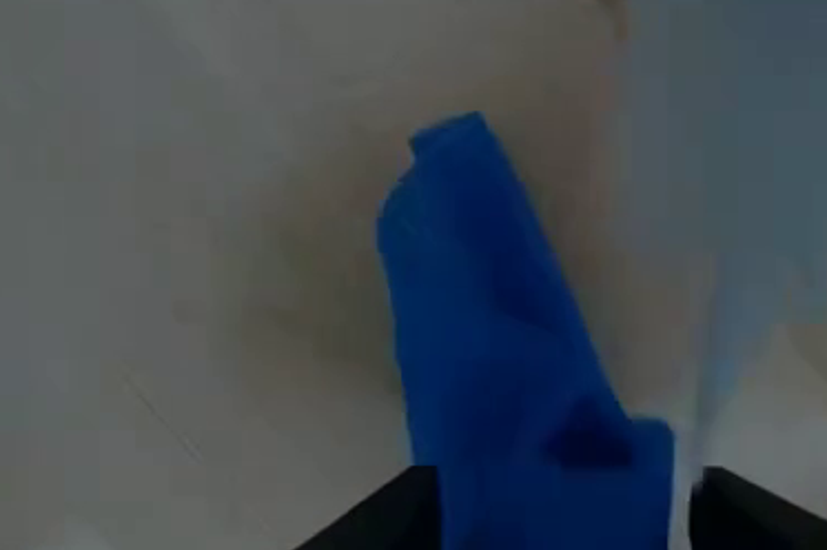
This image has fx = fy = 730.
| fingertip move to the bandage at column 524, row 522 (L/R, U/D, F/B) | Left: 0.7 cm; down: 0.7 cm; forward: 0.4 cm. |
